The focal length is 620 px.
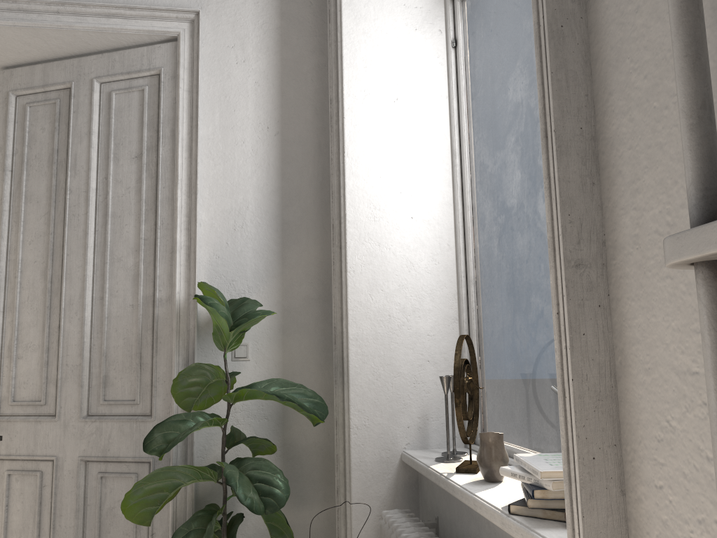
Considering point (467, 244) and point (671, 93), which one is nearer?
point (671, 93)

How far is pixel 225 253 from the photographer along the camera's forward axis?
110 inches

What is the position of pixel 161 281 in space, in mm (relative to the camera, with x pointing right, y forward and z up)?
(-878, 2766, -34)

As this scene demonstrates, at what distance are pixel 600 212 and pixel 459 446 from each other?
2.00 metres

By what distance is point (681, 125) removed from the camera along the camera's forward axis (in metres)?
0.43

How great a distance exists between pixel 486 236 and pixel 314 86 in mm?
1193

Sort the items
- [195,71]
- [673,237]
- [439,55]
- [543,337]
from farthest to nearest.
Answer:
[195,71] > [439,55] > [543,337] > [673,237]

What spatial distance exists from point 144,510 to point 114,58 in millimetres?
2068

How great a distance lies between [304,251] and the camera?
2.85m

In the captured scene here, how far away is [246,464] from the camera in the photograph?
2.23 meters

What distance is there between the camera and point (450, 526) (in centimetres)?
202

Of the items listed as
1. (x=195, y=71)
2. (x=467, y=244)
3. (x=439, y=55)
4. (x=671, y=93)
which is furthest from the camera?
(x=195, y=71)

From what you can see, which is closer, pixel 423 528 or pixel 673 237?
pixel 673 237

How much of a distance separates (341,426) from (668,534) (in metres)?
2.03

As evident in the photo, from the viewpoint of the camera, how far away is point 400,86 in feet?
8.66

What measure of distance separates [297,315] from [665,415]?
2.35m

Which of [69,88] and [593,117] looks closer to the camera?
[593,117]

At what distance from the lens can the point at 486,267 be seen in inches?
92.7

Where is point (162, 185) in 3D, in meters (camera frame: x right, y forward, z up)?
(-0.89, 2.83, 0.40)

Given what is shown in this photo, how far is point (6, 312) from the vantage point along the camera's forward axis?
9.77ft

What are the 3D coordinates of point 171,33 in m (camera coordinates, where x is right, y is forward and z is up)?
(-0.87, 2.90, 1.12)

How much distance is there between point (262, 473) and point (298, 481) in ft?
1.87

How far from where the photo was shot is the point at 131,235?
2.86 metres
